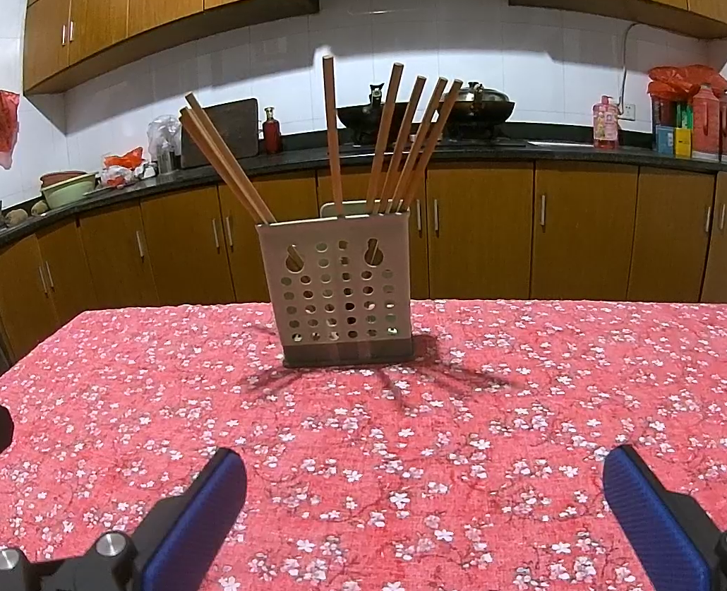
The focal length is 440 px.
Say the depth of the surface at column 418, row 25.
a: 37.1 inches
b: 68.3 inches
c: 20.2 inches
b: 68.3 inches

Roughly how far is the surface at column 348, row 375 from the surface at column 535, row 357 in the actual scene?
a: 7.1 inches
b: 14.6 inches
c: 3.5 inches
a: 7.1 inches

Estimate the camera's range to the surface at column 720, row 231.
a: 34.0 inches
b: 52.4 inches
b: 52.4 inches

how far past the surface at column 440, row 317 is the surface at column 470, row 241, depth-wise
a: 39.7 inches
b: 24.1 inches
a: 39.7 inches

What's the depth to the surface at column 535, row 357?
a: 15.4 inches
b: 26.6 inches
a: 15.4 inches

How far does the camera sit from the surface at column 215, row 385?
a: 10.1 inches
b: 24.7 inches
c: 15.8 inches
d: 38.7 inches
c: 15.8 inches

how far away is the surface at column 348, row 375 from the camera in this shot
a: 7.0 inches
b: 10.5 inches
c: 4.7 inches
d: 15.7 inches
d: 15.7 inches

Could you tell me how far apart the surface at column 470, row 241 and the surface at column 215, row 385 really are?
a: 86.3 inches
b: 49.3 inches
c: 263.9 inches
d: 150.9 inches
b: 49.3 inches

